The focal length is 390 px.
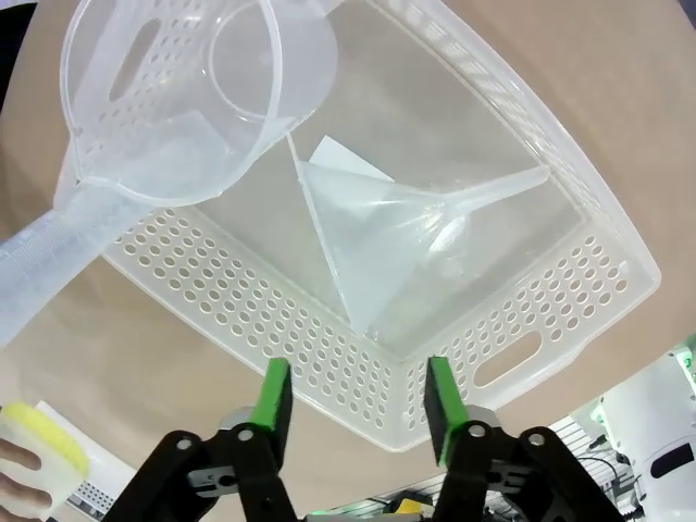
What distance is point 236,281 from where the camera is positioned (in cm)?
26.1

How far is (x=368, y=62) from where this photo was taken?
20.5 cm

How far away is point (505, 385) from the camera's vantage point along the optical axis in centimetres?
21.8

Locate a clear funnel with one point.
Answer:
(404, 238)

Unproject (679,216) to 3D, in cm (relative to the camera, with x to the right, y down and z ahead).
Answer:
(23.7, -3.6, 21.2)

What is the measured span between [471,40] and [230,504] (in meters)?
0.693

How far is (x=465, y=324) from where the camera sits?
28.6 cm

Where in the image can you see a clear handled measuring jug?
(186,98)

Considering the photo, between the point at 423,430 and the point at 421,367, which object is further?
the point at 421,367

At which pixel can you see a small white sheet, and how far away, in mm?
(343, 162), 240 mm

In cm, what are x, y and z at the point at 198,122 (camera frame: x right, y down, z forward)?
(-9.7, -9.3, 23.2)

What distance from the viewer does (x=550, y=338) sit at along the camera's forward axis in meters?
0.206

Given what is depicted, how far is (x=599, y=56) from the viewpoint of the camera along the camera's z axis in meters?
0.176

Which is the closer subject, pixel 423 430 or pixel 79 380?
pixel 423 430

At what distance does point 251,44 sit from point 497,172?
6.64 inches

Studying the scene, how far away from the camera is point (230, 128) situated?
0.238 metres

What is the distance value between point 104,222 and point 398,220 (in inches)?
6.86

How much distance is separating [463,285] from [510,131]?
0.112 meters

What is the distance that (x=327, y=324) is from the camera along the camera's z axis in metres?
0.292

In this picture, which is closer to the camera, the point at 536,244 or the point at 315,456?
the point at 536,244

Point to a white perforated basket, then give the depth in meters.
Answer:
(271,314), 0.265 meters
